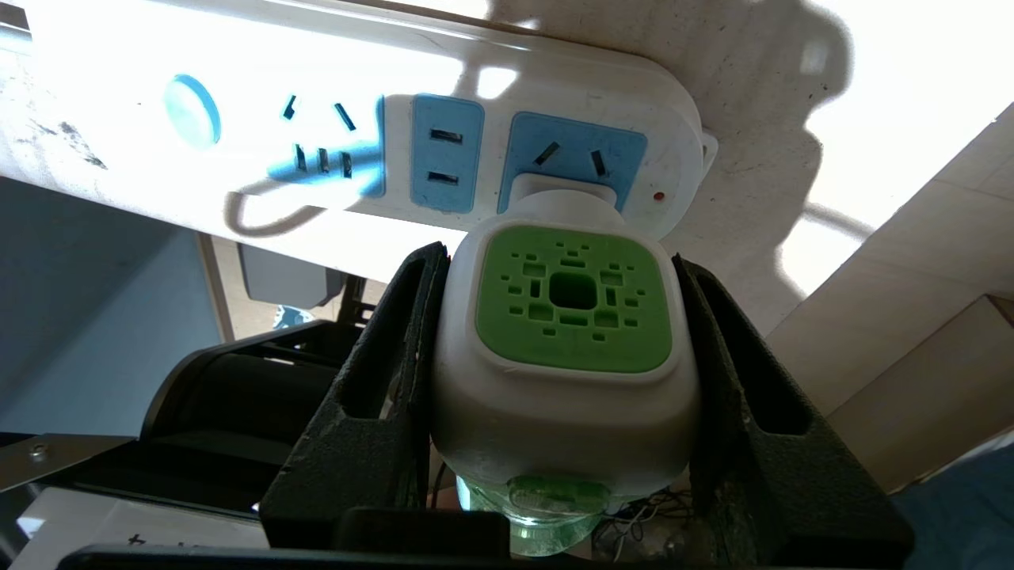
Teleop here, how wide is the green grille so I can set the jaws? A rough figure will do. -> 0.03 meters
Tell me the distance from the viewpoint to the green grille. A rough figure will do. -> 0.09 meters
